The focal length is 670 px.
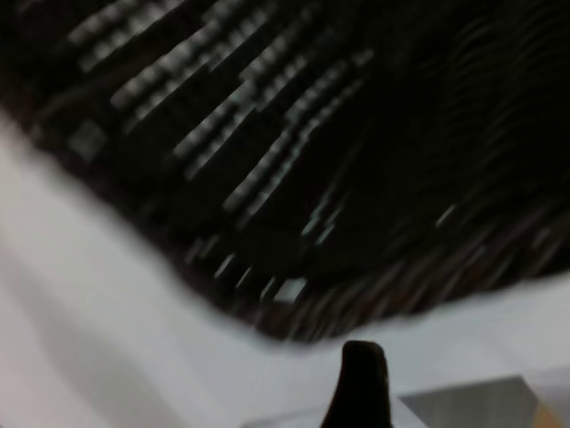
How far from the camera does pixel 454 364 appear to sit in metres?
0.344

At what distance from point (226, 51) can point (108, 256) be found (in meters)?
0.237

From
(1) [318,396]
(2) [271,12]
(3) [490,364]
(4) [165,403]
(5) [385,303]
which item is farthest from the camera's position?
(4) [165,403]

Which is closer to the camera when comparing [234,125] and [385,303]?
[385,303]

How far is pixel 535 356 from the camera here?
310 mm

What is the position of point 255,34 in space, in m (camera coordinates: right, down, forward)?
(-0.011, -0.069, 0.258)

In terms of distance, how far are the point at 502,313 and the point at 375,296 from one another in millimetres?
129

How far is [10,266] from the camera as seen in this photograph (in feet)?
1.792

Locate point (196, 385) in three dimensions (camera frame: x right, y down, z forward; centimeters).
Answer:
(-6.7, 13.0, 51.3)

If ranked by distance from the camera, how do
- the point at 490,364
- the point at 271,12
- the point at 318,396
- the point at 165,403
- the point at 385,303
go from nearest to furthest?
the point at 385,303 < the point at 271,12 < the point at 490,364 < the point at 318,396 < the point at 165,403

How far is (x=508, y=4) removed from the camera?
0.676 feet

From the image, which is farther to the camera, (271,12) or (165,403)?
(165,403)

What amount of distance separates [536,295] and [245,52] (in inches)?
6.24

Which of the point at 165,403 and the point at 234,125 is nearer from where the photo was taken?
the point at 234,125

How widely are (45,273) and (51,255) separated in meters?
0.030

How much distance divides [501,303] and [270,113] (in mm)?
134

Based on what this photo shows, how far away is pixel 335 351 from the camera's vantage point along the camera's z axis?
0.392 m

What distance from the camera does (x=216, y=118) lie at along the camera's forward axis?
0.896 feet

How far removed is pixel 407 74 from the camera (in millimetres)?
238

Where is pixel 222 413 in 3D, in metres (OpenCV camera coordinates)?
(-0.048, 0.153, 0.521)

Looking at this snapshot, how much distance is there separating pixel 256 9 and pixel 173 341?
0.980ft

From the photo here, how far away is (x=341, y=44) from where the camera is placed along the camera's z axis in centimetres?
24.6

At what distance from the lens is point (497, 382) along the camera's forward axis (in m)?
0.334
